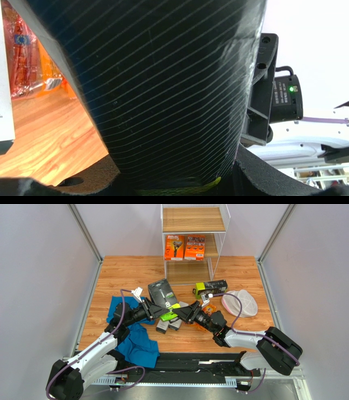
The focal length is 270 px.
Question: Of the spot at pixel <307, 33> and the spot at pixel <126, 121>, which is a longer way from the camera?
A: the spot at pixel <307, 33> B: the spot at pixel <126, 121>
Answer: A

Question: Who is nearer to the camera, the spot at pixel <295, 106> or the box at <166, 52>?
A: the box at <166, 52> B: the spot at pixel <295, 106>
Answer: A

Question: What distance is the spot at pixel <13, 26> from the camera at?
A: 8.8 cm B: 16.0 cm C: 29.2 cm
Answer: C

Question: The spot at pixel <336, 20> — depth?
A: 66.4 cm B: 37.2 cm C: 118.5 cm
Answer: A

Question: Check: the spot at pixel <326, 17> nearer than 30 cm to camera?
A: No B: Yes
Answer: A

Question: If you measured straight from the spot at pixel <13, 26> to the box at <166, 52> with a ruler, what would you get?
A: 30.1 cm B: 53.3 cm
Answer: A

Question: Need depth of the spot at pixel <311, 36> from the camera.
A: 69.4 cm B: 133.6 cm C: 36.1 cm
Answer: A

